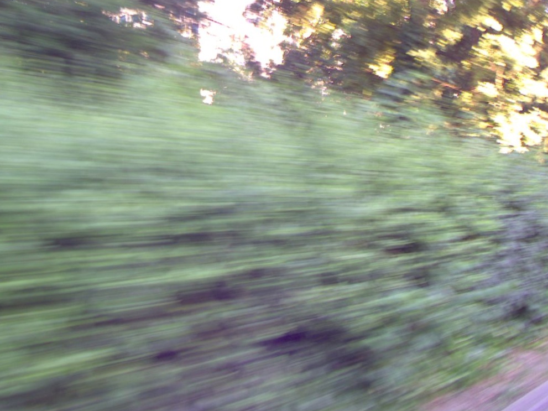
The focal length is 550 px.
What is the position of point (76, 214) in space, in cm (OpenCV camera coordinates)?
(-73, 3, 197)

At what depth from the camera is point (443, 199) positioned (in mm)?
4031

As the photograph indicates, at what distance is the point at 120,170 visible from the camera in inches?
86.8

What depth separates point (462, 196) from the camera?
4095 mm

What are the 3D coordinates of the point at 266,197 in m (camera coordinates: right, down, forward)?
(-0.04, -0.04, 2.65)

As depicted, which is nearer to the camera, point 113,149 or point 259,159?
point 113,149

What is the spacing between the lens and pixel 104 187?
86.9 inches

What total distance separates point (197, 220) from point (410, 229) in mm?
1765

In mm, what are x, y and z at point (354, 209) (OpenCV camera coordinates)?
(439, 19, 3108)

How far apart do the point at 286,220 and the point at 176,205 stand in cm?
74

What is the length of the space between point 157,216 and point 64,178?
0.41m

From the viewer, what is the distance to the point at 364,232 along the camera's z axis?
3.25 metres

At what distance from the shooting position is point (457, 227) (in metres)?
4.08

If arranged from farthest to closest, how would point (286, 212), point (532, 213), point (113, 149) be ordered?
point (532, 213), point (286, 212), point (113, 149)

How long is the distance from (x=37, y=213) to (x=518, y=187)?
4.17 meters

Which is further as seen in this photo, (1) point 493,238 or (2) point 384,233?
(1) point 493,238

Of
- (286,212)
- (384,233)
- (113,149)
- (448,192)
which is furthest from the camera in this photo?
(448,192)

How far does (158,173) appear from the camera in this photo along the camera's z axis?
8.00 feet

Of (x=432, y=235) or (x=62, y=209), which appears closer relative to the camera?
(x=62, y=209)

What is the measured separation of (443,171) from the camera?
4.28m

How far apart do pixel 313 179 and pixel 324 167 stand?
0.10m

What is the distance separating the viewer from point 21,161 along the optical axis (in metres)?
1.85

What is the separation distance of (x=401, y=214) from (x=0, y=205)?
245cm
